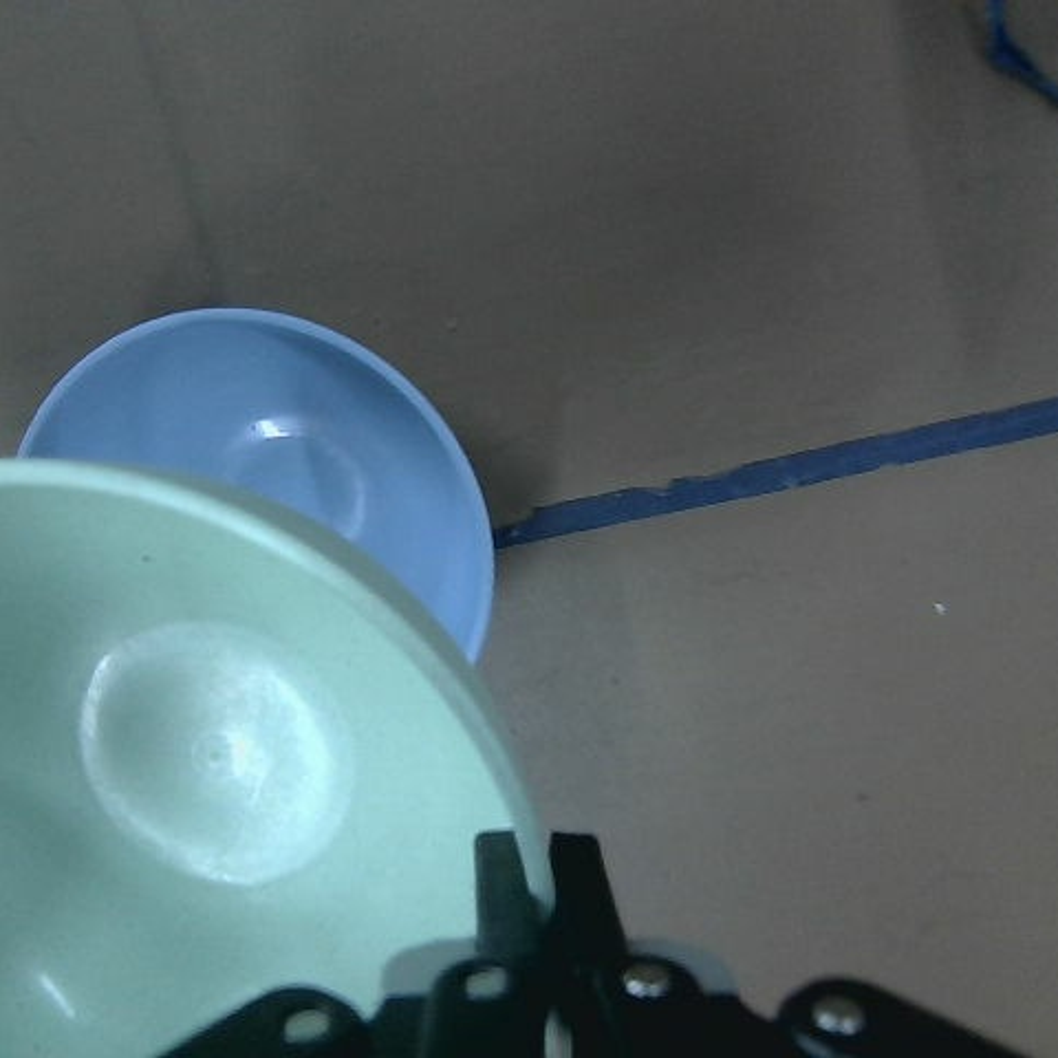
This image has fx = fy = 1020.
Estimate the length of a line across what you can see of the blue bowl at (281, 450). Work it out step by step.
Actual span ≈ 11.5 cm
Opposite edges: (88, 353), (491, 537)
Span in the image = √((491 - 88)² + (537 - 353)²) = 443 px
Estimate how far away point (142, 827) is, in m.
0.205
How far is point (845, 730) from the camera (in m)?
0.320
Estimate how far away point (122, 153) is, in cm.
30.6
